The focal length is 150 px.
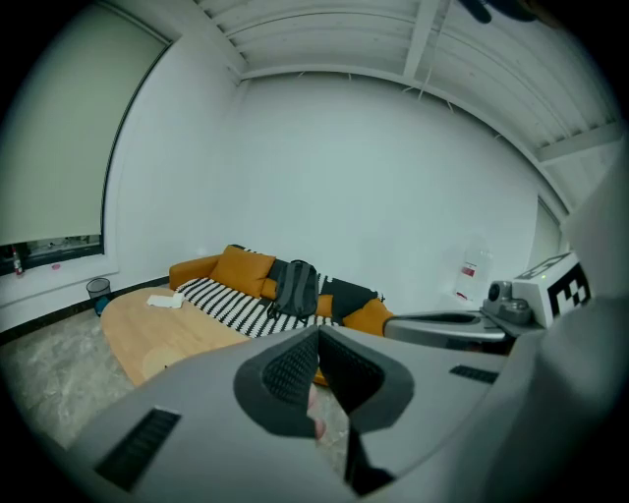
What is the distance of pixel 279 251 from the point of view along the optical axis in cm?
136.0

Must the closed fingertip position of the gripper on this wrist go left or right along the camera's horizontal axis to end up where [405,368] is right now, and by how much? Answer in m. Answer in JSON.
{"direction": "right", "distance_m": 0.030}

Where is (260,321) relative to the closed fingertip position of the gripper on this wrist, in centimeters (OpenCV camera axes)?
(-35.6, 39.6, 77.0)

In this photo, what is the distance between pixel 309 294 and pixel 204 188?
173.4 centimetres

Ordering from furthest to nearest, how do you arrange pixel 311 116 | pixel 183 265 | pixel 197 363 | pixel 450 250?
pixel 311 116 > pixel 450 250 > pixel 183 265 > pixel 197 363

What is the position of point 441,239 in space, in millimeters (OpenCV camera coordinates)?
(1121, -118, 1073)

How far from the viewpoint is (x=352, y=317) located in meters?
1.090

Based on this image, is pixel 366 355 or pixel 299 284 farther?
pixel 299 284

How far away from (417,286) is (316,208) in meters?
1.133

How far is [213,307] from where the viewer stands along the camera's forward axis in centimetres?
85.1

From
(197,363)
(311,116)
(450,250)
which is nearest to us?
(197,363)

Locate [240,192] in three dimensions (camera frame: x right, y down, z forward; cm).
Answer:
(-77.4, -63.2, 138.7)

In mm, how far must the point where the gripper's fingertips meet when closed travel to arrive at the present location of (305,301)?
988

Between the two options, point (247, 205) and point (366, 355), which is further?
point (247, 205)

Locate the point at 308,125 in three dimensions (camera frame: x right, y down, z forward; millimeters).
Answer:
(-64, -1247, 1186)

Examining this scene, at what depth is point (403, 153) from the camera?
1056mm

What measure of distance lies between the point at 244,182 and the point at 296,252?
3.040ft

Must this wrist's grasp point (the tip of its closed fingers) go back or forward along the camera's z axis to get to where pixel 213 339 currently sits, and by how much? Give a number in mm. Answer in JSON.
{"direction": "forward", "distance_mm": 445}

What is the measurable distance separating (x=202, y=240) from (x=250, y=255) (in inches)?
33.33

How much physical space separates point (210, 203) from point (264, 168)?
0.780 metres

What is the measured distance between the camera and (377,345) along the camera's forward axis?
0.243 ft

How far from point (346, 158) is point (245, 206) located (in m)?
1.074

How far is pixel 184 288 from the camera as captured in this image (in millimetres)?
900

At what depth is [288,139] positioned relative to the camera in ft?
4.062

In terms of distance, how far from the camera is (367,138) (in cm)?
110.1

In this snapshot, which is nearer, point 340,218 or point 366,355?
point 366,355

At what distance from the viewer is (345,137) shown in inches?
44.80
